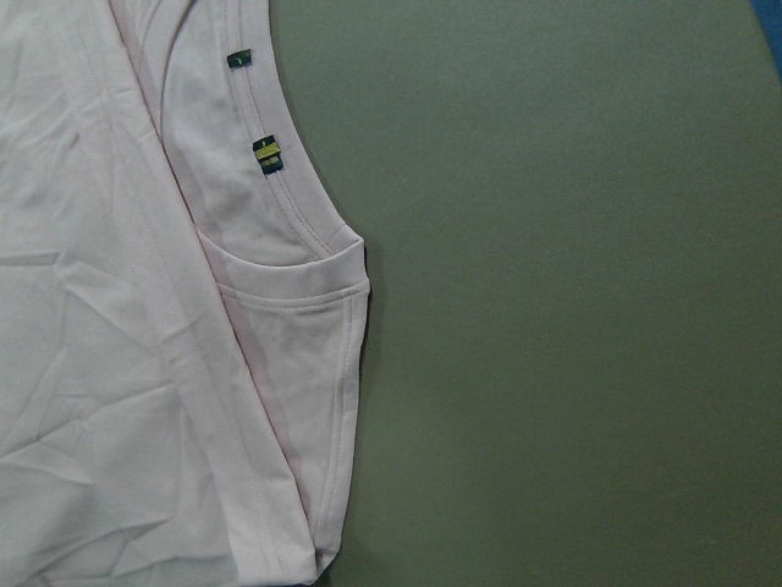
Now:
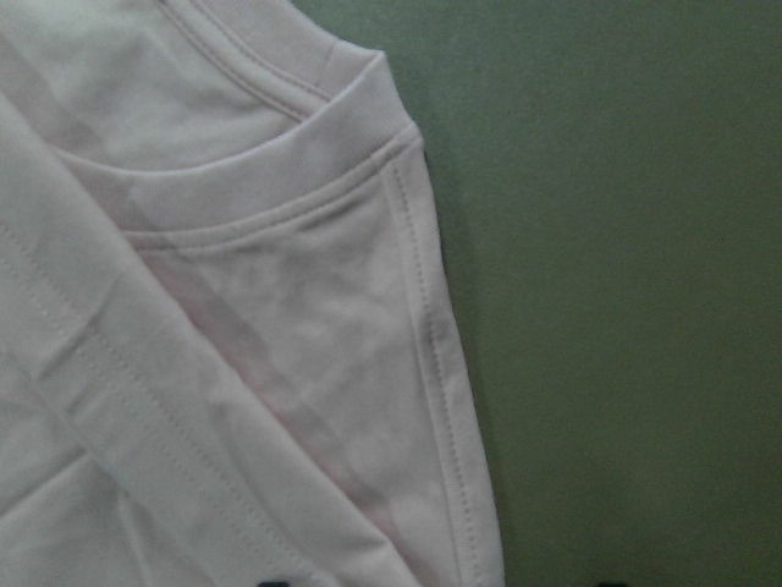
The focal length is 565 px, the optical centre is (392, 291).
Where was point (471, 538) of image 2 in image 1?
[332, 492]
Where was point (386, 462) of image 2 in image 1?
[305, 441]
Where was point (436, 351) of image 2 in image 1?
[344, 397]
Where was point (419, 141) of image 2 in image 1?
[366, 290]
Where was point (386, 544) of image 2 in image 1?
[292, 479]
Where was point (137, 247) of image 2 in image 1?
[222, 293]
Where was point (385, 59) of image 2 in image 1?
[362, 243]
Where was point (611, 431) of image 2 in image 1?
[416, 468]
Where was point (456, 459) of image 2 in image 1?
[337, 452]
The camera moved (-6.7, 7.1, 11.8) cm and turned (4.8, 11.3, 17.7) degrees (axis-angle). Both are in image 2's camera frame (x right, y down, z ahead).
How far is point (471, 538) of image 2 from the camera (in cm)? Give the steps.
Same point in image 1: (332, 492)
Lens distortion: small
With the camera's turn undone = (332, 492) rotated by (-4.8, -11.3, -17.7) degrees = (290, 581)
Shift in x = 290 - 471 = -181 px
Pixels from centre = 290 - 392 = -102 px
Depth = (focal length * move right - pixels from centre * move ahead) / shift = (565 * (-6.7) - (-102) * 11.8) / (-181) = (-3785.5 - (-1203.6)) / (-181) = -2581.9 / (-181) = 14.3 cm
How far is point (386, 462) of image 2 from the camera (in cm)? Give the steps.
Same point in image 1: (305, 441)
Lens distortion: small
With the camera's turn undone = (305, 441) rotated by (-4.8, -11.3, -17.7) degrees = (246, 539)
Shift in x = 246 - 386 = -140 px
Pixels from centre = 246 - 392 = -146 px
Depth = (focal length * move right - pixels from centre * move ahead) / shift = (565 * (-6.7) - (-146) * 11.8) / (-140) = (-3785.5 - (-1722.8)) / (-140) = -2062.7 / (-140) = 14.7 cm
